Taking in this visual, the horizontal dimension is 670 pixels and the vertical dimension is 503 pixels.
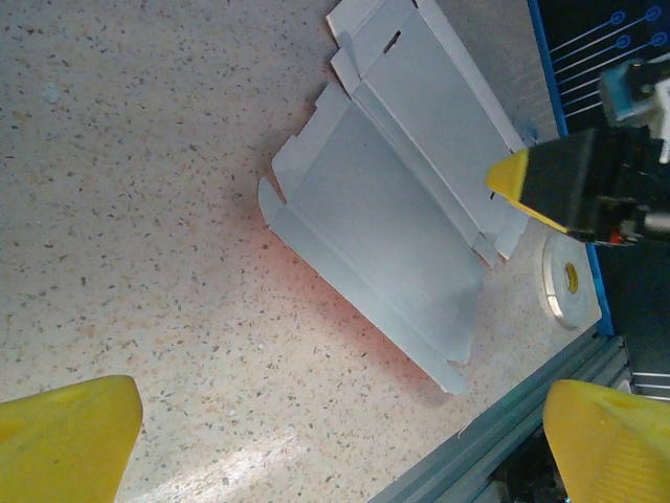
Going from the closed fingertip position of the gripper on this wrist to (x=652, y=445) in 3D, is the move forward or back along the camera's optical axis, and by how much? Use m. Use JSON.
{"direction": "back", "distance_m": 0.030}

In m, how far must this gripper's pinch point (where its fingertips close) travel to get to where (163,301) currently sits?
0.158

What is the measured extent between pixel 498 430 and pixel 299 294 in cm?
26.8

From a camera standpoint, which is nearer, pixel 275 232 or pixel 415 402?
pixel 275 232

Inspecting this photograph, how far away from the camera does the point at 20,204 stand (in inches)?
7.34

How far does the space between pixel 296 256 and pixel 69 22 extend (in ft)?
0.593

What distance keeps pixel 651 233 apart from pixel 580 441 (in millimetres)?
251

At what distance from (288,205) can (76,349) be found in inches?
5.47

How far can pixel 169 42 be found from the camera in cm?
24.5

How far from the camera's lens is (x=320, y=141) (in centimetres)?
30.0

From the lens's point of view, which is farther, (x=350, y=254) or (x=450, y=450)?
(x=450, y=450)

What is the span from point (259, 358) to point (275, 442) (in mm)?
52

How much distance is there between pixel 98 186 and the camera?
0.209 meters

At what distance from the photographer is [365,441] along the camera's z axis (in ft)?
0.953

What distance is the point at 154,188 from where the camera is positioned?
0.226 m

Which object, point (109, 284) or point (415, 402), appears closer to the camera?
point (109, 284)

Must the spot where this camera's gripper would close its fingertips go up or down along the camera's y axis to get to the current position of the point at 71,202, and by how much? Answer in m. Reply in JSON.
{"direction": "up", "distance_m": 0.058}

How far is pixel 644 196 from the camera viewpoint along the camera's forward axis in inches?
9.65

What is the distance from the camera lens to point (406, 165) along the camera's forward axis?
1.214 feet

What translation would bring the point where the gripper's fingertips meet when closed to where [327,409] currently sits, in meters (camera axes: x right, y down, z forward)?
(-0.007, 0.072, 0.181)

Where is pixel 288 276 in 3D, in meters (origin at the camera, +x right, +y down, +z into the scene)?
(-0.031, 0.017, 0.272)

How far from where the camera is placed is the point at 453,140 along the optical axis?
0.426 m

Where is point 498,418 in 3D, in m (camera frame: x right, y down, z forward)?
(0.163, 0.167, 0.403)

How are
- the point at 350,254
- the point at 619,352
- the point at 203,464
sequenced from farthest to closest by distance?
the point at 619,352 → the point at 350,254 → the point at 203,464

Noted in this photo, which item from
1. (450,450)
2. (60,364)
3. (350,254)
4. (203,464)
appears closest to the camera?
(60,364)

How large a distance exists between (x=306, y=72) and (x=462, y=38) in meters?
0.262

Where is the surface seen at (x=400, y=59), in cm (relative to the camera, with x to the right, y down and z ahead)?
(6.3, -18.4, 39.0)
